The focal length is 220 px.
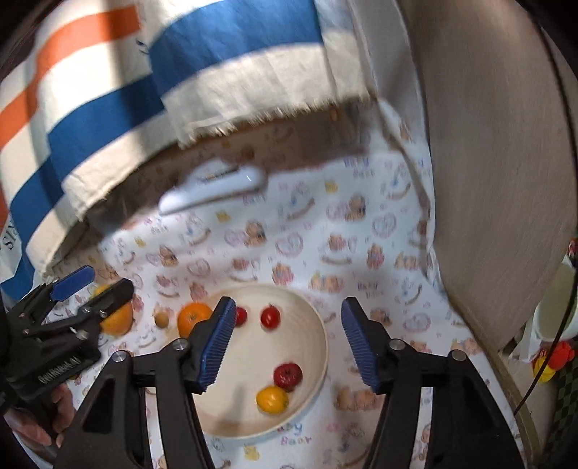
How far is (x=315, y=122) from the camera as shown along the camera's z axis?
0.230 m

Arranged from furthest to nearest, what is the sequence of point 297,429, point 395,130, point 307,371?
point 395,130 → point 307,371 → point 297,429

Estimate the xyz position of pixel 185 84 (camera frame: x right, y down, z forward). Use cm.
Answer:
(-8.4, -12.8, 13.0)

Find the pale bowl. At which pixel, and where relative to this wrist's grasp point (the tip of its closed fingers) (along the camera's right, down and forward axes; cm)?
(318, 336), offset (2.9, 5.8, 8.2)

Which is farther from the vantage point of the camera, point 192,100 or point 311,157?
point 311,157

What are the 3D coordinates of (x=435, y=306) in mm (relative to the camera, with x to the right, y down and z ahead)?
(184, 80, 227)

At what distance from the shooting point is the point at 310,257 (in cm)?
29.6

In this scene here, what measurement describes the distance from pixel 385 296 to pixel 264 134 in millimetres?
302

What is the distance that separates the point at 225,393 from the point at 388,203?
0.294 m

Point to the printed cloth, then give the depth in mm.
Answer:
[361, 231], 279 mm

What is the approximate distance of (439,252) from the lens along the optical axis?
0.809 feet

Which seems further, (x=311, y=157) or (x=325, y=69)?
(x=311, y=157)

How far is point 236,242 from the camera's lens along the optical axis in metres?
0.277

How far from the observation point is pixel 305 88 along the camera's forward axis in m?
0.140

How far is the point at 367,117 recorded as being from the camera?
257 mm

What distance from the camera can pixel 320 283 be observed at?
30.2cm

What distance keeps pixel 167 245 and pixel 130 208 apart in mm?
118

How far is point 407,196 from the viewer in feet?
0.839

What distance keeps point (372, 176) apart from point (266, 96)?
0.162 meters
